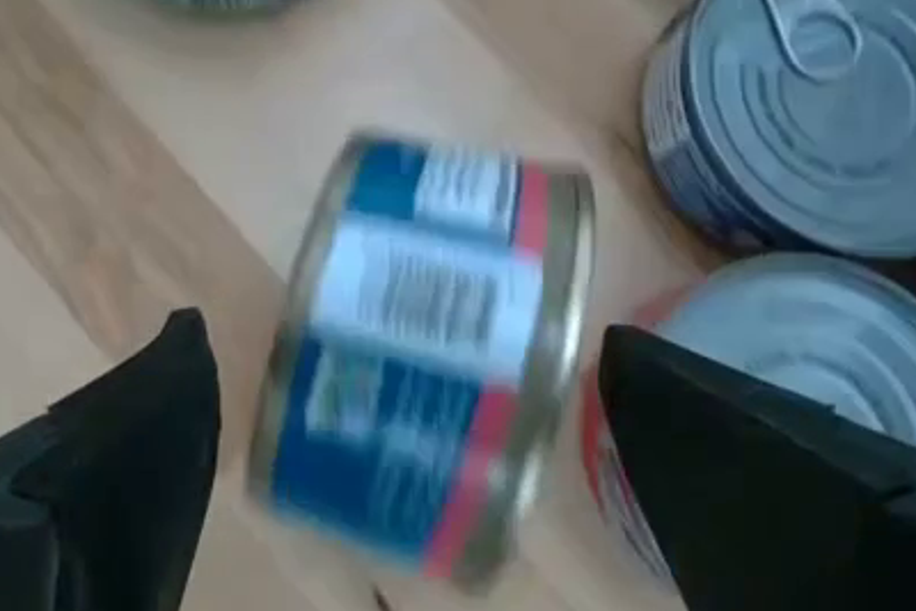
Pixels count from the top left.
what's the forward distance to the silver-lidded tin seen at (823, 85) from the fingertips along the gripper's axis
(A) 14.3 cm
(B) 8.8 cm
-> B
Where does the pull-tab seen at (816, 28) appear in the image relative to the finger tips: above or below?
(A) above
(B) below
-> A
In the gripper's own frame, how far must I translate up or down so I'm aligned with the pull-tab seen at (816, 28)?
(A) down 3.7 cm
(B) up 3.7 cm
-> B
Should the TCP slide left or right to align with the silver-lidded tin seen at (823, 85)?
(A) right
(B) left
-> A
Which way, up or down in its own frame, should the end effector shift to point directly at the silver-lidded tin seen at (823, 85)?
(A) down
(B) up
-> B
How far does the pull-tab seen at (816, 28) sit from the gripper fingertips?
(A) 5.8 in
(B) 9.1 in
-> A
